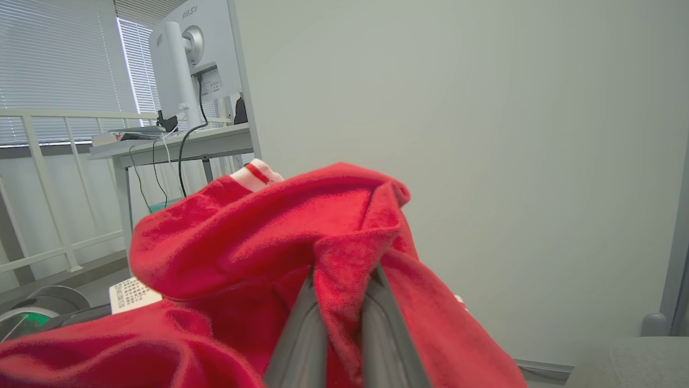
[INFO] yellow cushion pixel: No yellow cushion in view.
